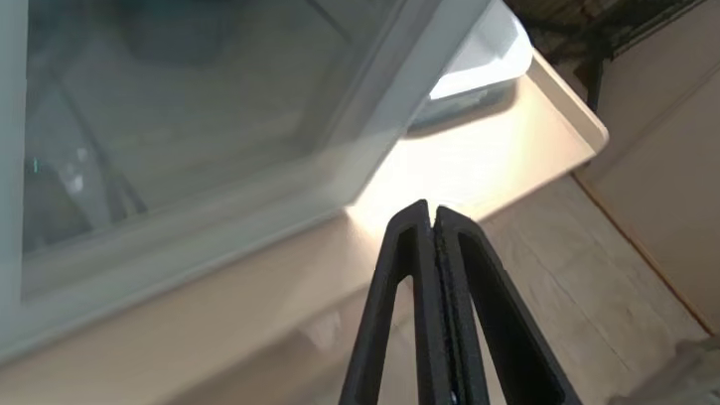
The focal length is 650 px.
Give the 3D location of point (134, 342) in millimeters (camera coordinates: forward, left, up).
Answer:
(475, 167, -105)

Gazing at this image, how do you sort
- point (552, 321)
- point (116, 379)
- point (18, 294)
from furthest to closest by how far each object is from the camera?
point (552, 321) → point (116, 379) → point (18, 294)

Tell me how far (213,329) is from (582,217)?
1.812m

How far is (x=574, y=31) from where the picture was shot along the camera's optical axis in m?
1.843

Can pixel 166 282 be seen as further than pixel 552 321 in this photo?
No

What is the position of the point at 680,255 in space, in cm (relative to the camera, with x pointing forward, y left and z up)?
(200.1, -101.3, -16.8)

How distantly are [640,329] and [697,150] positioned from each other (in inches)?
22.03

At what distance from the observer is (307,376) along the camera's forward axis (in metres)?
1.068

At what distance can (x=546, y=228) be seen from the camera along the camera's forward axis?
2.014 m

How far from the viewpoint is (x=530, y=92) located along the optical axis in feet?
2.974

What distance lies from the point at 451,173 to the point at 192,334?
0.361 m

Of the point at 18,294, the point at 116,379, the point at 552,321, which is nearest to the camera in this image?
the point at 18,294

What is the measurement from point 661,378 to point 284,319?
157.9cm

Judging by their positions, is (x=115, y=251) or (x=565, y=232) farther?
(x=565, y=232)

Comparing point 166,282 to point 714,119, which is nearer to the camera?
point 166,282

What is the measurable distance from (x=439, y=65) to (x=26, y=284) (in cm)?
30.9

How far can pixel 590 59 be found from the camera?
1874 millimetres

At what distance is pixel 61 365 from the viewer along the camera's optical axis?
0.444 m

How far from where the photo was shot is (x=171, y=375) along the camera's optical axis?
473 millimetres

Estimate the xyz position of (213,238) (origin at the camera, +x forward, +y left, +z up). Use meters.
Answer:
(0.484, 0.110, -0.028)

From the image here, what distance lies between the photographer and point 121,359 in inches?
18.26

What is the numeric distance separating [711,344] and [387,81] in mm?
1794

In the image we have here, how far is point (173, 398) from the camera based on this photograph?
0.467 meters
